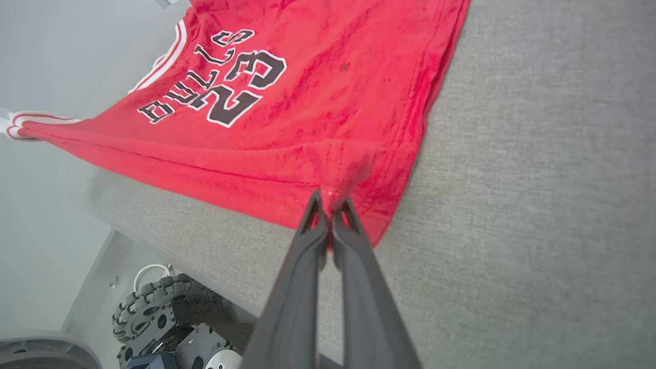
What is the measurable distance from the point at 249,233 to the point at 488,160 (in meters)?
0.18

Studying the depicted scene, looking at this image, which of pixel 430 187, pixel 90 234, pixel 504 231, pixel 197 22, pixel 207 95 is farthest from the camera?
pixel 90 234

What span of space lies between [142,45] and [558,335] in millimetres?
715

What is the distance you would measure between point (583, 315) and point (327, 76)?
0.730 ft

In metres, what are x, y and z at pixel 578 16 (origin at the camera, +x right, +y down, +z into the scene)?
(0.159, -0.105, 0.147)

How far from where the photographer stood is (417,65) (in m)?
0.18

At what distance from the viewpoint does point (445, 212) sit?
0.485 feet

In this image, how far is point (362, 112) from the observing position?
189mm

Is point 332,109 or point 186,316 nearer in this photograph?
point 332,109

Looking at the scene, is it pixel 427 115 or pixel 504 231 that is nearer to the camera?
pixel 504 231

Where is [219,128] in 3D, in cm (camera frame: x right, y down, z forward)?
(-10.4, -5.3, 24.4)

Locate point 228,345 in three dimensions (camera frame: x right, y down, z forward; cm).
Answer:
(-18.0, 29.8, 45.4)

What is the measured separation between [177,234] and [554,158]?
31.7 centimetres

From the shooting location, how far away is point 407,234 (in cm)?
15.4

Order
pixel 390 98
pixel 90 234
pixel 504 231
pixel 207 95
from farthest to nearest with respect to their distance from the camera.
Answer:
pixel 90 234 > pixel 207 95 > pixel 390 98 > pixel 504 231

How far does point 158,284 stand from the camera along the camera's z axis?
538mm

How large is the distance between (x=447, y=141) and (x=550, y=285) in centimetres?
9.2

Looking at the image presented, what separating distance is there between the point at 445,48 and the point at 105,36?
3.297 ft

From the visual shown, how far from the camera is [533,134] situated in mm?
138

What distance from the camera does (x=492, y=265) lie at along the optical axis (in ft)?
0.43

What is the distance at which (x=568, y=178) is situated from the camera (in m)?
0.13

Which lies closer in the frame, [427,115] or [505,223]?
[505,223]

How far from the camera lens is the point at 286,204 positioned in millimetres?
184
